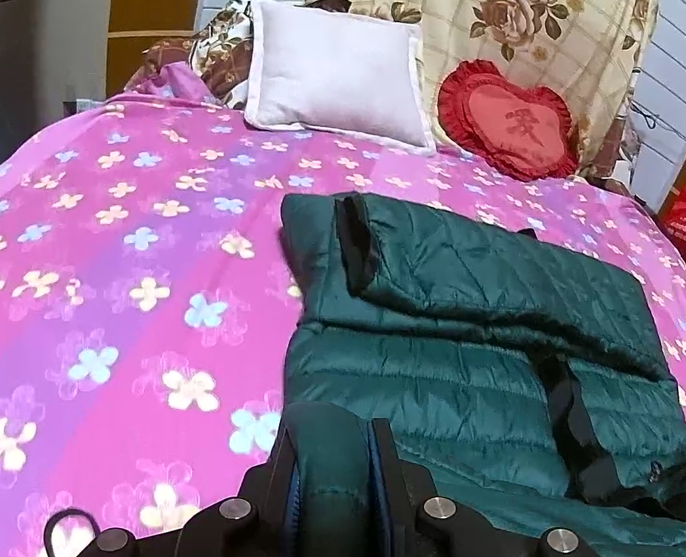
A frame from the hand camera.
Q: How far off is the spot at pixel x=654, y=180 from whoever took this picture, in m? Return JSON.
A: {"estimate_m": 1.144}
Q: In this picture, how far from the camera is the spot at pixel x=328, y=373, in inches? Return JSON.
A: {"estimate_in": 10.6}
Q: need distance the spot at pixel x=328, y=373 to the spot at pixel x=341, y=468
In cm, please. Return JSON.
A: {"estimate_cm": 17.5}
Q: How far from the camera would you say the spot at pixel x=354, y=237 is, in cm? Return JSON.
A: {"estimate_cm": 34.0}
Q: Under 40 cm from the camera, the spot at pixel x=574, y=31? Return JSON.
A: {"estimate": false}
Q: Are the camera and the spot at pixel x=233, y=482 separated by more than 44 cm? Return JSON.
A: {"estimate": false}
